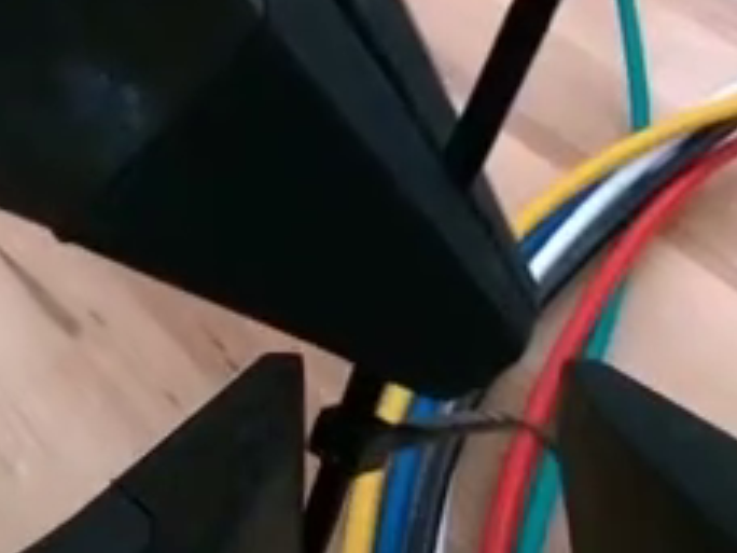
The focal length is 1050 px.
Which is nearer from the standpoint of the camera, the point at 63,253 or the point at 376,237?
the point at 376,237

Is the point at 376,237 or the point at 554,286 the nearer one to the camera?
the point at 376,237

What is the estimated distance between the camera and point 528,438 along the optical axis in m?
0.193

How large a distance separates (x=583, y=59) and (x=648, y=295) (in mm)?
88

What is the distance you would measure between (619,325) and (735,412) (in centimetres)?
2.9

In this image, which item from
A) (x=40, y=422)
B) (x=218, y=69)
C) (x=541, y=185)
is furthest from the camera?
(x=541, y=185)

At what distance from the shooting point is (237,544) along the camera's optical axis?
2.69 inches

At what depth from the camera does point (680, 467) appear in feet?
0.267

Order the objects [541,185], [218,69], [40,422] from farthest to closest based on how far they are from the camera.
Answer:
[541,185]
[40,422]
[218,69]

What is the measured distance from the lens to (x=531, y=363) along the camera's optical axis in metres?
0.208

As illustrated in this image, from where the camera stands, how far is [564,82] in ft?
0.898

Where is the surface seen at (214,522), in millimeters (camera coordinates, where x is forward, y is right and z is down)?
(70, -10, 16)

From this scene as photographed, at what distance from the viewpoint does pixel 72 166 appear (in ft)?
0.292

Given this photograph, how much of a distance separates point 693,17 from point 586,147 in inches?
2.88

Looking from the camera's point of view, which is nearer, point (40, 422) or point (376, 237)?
point (376, 237)

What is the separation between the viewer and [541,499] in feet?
0.609

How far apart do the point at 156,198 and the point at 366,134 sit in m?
0.019

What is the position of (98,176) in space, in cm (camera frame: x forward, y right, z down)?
(8.9, -2.3, -0.9)

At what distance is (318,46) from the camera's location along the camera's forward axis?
0.086 meters

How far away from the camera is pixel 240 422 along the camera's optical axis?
0.088 meters

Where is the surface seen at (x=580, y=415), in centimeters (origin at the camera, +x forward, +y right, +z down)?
(9.9, 2.0, 1.3)

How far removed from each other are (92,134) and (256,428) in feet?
0.093

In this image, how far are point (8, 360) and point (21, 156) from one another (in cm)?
12.4
